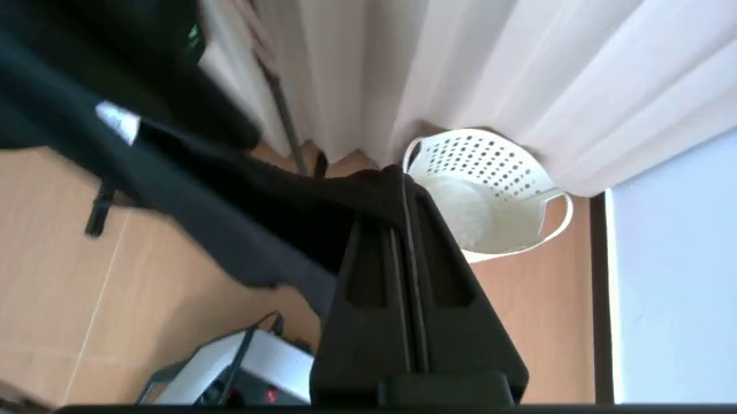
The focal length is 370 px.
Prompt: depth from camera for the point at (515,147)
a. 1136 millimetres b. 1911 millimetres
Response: a. 1136 millimetres

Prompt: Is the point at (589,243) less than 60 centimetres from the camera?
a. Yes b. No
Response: b. No

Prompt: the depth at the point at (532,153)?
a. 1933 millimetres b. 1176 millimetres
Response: b. 1176 millimetres

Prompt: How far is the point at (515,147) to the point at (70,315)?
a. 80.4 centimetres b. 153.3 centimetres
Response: b. 153.3 centimetres

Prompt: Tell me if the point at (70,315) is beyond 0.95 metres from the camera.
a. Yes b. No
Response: a. Yes

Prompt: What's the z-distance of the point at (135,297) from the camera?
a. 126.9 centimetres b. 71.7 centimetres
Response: a. 126.9 centimetres

